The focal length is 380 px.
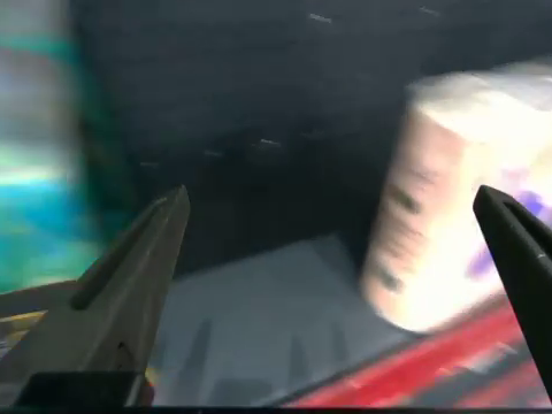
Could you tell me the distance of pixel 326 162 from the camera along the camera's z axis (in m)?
0.499

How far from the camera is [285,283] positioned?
356 mm

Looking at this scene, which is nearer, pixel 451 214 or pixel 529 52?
pixel 451 214

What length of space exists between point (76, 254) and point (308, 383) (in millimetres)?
194

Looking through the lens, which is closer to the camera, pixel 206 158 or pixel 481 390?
pixel 206 158

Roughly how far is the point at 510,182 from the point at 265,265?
8.96 inches

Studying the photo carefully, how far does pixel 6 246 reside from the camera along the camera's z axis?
0.159 metres

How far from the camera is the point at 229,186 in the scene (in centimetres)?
46.3

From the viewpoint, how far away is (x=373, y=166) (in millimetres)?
492

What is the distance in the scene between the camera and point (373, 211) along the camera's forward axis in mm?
432

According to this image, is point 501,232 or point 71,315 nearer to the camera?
point 71,315

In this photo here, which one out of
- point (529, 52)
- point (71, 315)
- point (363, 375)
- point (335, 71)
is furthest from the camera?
point (529, 52)

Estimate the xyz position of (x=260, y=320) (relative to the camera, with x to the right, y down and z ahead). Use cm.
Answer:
(-1.4, 9.8, 32.7)

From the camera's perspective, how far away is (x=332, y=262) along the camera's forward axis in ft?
1.229

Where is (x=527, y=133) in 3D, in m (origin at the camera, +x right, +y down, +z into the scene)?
(0.142, -0.042, 0.204)

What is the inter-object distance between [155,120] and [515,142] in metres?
0.353

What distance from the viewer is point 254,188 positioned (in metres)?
0.462

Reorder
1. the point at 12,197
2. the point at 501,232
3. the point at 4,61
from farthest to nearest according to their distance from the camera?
1. the point at 4,61
2. the point at 12,197
3. the point at 501,232

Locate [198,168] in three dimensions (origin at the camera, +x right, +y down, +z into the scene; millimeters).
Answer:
(-98, -48, 487)

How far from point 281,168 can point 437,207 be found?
11.02 inches

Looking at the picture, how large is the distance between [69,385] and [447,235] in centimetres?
22.8

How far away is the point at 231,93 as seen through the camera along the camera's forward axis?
1.435ft

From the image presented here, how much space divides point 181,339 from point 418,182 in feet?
0.737
